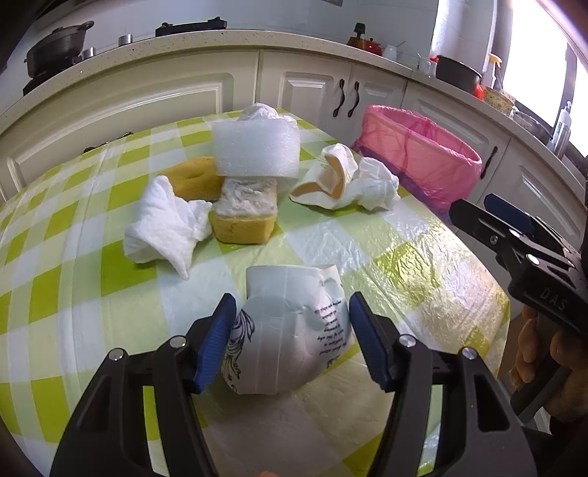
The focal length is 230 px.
Does the camera see the spot at pixel (370, 249) at a greater distance than the spot at pixel (149, 301)?
yes
Does the spot at pixel (178, 232) appear closer to the camera than the spot at pixel (260, 93) in this picture?
yes
Has the spot at pixel (281, 133) got more than 40 cm of space between it and the camera?
no
Which is further off, the spot at pixel (230, 389) or the spot at pixel (236, 279)?
spot at pixel (236, 279)
I need the actual distance from the spot at pixel (230, 389) to the spot at pixel (149, 301), not the on-screen one. Give it in centimetres. Number only.
8.6
Could you work out the distance between the spot at pixel (260, 93) and the spot at pixel (370, 249), in centimetres? Number only.
48.5
